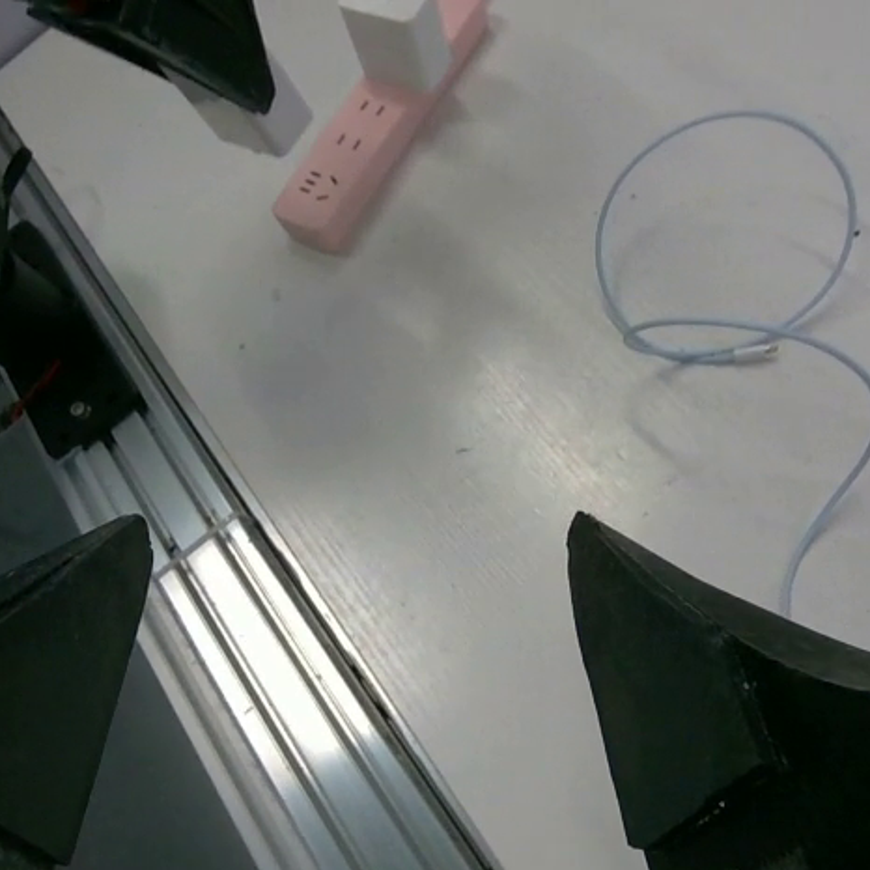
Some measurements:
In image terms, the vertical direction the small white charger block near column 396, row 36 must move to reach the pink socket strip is down.
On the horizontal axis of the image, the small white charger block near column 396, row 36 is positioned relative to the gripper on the right.
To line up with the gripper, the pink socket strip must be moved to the right in this image.
